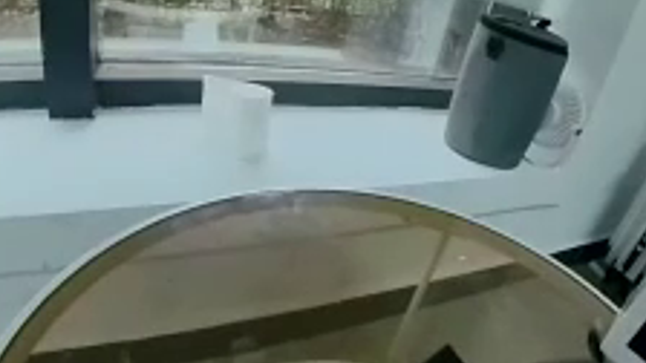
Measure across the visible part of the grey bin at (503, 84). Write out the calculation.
True size: about 18.6 cm
Edge pixels: (458, 73), (549, 103)
Size in pixels = sqrt((549 - 458)^2 + (103 - 73)^2) = 96 px
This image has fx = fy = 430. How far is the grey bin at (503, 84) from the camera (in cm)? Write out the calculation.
Depth = focal length * true size / size in pixels = 430 * 18.6 / 96 = 83.3 cm
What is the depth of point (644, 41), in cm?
85.3
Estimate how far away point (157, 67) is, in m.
0.762
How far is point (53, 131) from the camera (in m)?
0.604
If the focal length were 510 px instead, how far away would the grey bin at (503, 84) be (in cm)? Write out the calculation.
Depth = focal length * true size / size in pixels = 510 * 18.6 / 96 = 98.8 cm
